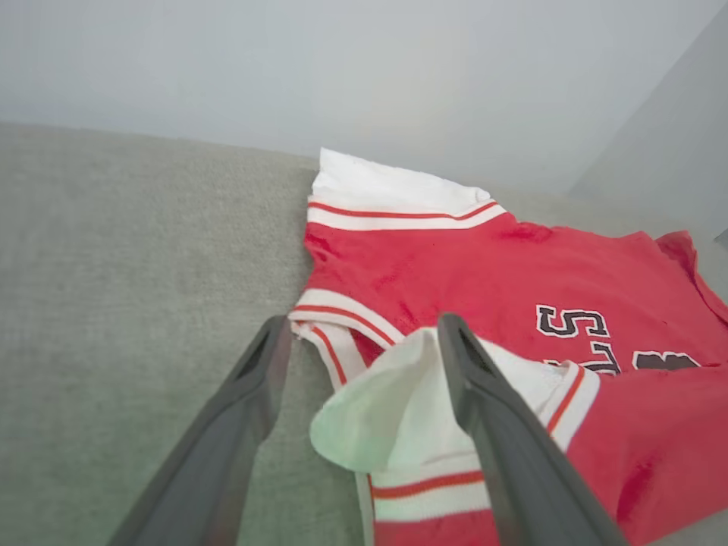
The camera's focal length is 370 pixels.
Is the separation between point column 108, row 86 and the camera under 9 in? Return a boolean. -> false
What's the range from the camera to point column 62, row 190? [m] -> 0.218
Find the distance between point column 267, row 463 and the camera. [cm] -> 14.5
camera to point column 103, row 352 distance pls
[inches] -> 6.2
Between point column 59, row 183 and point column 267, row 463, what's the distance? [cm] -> 20.9
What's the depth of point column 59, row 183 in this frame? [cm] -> 22.3
